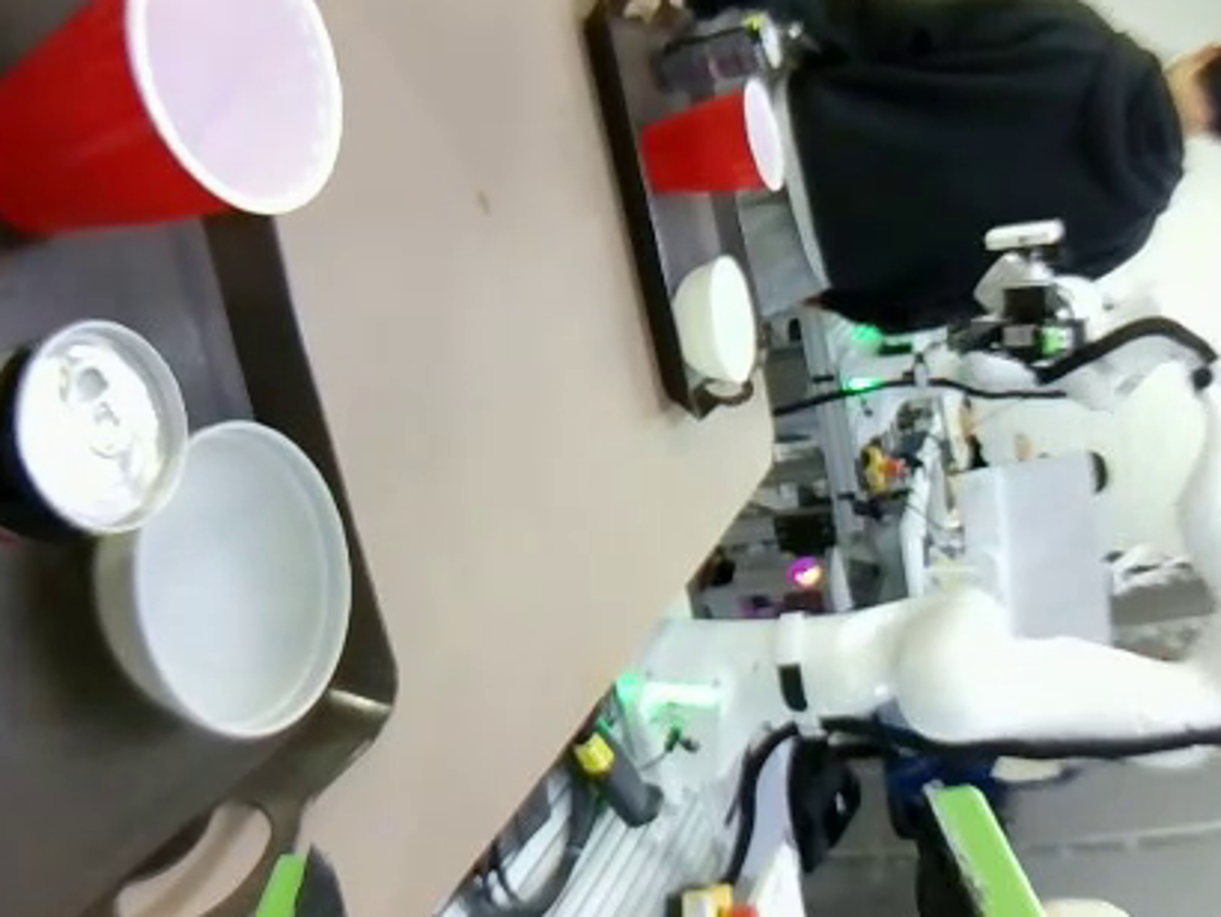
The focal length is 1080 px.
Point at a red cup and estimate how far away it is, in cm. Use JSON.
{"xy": [719, 144], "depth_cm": 90.5}
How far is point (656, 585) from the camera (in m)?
0.86
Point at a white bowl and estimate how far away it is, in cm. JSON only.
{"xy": [221, 596], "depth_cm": 41.1}
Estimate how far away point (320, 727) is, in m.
0.46
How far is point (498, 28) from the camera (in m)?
0.75
